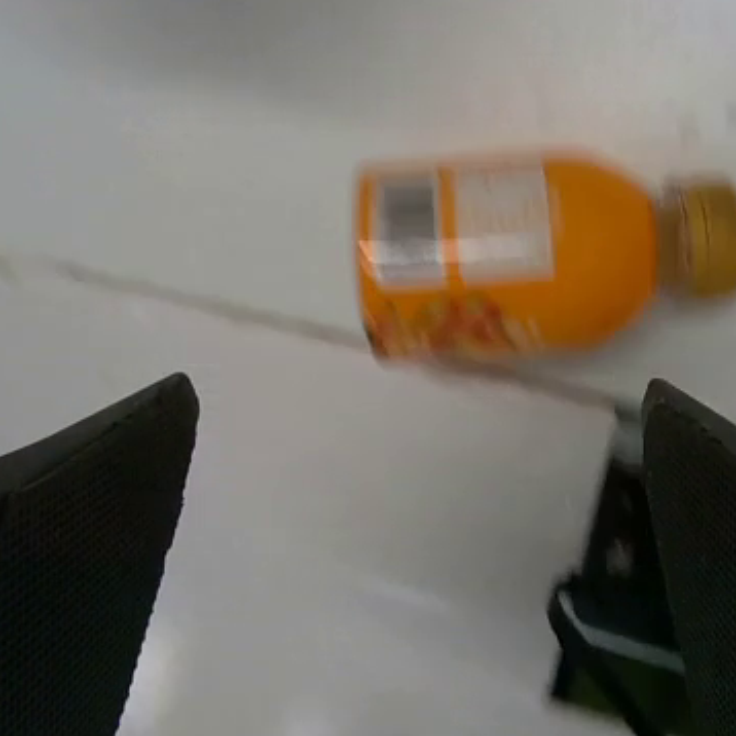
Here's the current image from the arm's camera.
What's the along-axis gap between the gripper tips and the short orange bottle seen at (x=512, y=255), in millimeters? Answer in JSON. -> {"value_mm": 75}
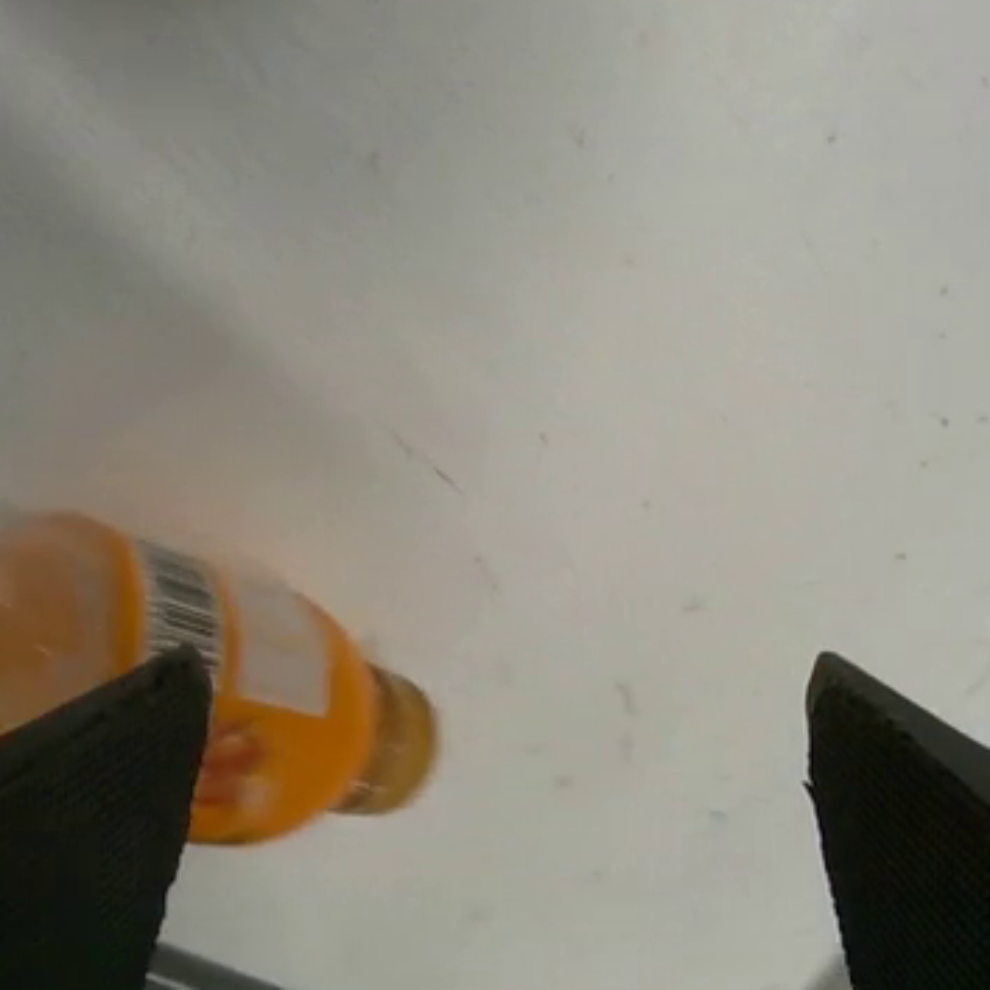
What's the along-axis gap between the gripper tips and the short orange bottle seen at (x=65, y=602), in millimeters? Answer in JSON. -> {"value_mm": 54}
